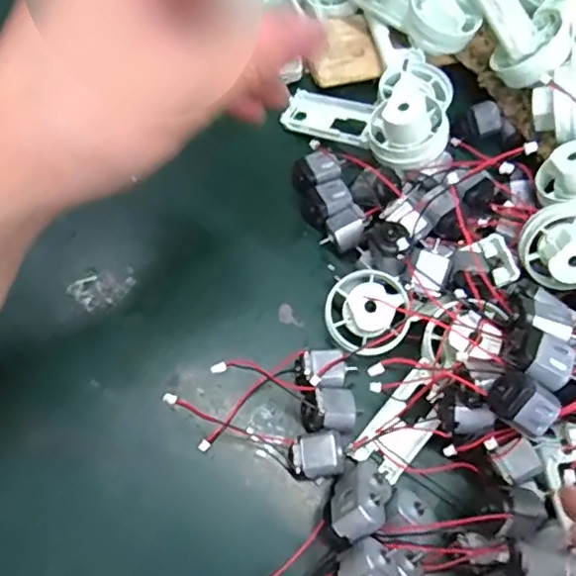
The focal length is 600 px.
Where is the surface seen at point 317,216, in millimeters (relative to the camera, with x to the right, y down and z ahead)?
(15, -38, 313)

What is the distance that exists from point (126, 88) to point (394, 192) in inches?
6.27

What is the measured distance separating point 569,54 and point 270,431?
0.790 ft

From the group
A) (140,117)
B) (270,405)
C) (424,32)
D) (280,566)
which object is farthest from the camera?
(424,32)

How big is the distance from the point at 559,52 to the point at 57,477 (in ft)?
1.054

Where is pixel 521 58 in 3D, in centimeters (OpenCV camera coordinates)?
(11.9, -11.7, 30.6)

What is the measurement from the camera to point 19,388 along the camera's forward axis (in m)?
0.282

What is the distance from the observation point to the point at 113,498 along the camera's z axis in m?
0.274

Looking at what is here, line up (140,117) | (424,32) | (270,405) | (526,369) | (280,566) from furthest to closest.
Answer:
(424,32) > (270,405) > (280,566) > (526,369) > (140,117)

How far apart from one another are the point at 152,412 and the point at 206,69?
16.7 cm

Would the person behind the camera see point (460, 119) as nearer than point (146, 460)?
No

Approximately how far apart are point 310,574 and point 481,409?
10.2 cm

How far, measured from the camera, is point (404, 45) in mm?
344

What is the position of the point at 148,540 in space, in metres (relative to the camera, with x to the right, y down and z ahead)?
(-0.062, 0.113, 0.267)

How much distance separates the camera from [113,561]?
26.5cm

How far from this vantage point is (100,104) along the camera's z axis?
178 millimetres

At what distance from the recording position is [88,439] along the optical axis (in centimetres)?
28.1

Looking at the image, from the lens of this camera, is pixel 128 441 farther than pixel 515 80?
No

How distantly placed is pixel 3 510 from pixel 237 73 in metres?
0.216

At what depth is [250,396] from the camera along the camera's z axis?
0.290 meters

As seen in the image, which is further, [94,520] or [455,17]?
[455,17]

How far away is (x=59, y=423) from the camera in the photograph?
28.1 centimetres

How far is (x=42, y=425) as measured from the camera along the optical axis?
28.0cm
